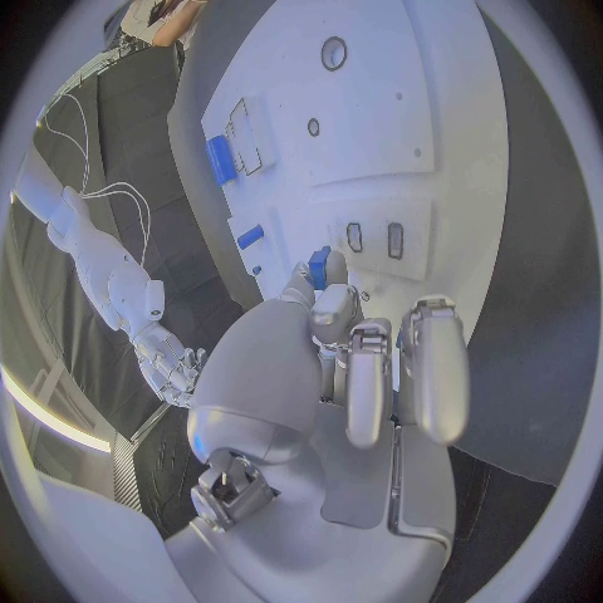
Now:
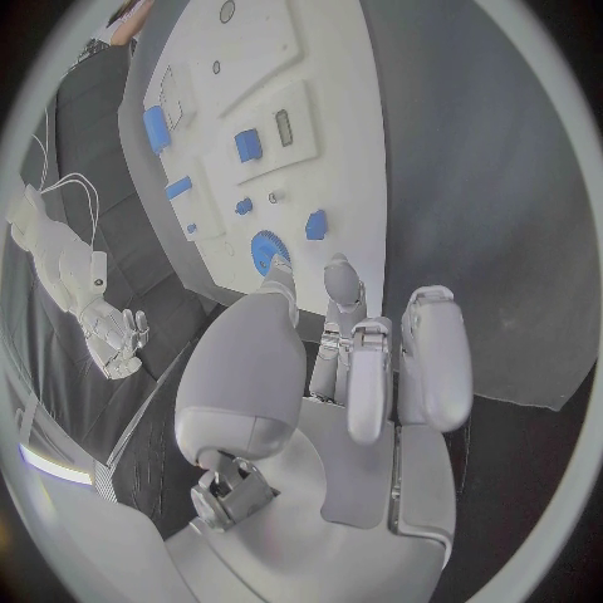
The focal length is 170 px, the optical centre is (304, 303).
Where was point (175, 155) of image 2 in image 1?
[243, 194]
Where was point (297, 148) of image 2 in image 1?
[404, 265]
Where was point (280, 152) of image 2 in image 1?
[384, 260]
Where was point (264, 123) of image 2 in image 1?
[372, 224]
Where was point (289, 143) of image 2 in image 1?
[397, 258]
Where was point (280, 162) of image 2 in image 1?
[381, 268]
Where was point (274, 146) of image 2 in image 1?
[378, 251]
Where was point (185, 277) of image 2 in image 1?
[234, 290]
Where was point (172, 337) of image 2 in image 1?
[211, 335]
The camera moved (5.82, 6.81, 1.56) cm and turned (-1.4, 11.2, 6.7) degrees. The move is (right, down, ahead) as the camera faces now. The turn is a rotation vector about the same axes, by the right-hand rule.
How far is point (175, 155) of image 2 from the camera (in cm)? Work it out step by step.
Same point in image 1: (243, 194)
Lens distortion: too large to triangulate
Depth ≈ 19.8 cm
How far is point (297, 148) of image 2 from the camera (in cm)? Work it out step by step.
Same point in image 1: (404, 265)
Lens distortion: too large to triangulate
Depth ≈ 11.9 cm
